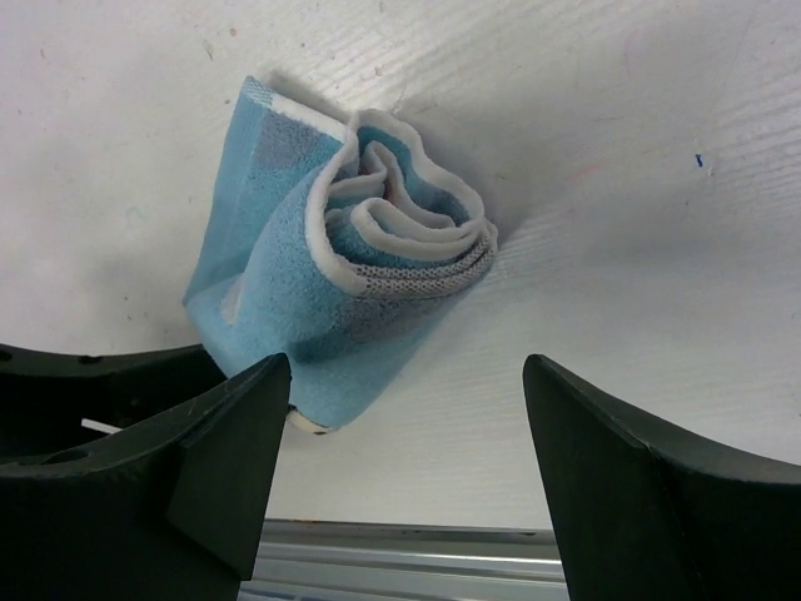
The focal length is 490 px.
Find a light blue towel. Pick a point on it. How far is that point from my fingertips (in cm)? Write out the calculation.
Where the fingertips would meet: at (405, 367), depth ~ 14.9 cm
Light blue towel: at (343, 241), depth ~ 12.9 cm
Ahead = object depth - fingertip depth = 12.9 - 14.9 = -2.0 cm
Right of the fingertips ~ -1.6 cm
Down from the fingertips ~ -3.5 cm
Straight-line distance = sqrt(ahead**2 + right**2 + down**2) = sqrt((-2.0)**2 + (-1.6)**2 + (-3.5)**2) = 4.3 cm
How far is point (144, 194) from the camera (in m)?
0.250
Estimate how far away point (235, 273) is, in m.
0.205
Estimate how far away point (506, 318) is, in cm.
20.2
